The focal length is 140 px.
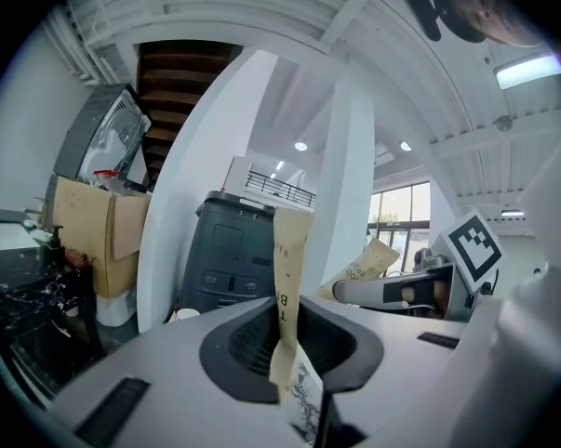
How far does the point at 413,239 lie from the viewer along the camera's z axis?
442.8 cm

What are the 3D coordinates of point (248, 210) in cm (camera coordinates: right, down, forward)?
(-18.0, -7.7, 78.6)

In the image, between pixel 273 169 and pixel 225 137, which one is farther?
pixel 273 169

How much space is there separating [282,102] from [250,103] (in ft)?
10.699

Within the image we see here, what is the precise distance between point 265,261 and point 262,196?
5.738m

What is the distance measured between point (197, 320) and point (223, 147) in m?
1.571

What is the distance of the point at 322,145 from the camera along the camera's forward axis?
17.722 ft

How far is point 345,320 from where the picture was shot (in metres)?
0.062

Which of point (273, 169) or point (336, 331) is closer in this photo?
point (336, 331)

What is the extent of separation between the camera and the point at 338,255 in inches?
22.77

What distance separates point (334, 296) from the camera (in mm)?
149

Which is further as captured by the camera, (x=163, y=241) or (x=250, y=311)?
(x=163, y=241)

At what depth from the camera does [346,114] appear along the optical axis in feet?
2.255

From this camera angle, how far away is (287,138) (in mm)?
5322

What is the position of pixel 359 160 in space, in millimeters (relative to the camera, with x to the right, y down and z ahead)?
(412, -337, 641)

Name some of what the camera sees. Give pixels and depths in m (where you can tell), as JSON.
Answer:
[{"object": "dark cabinet", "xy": [233, 258], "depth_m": 0.746}, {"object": "tan paper strip", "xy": [291, 268]}]

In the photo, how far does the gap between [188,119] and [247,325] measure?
97.8 centimetres

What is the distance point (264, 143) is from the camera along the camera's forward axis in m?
5.370
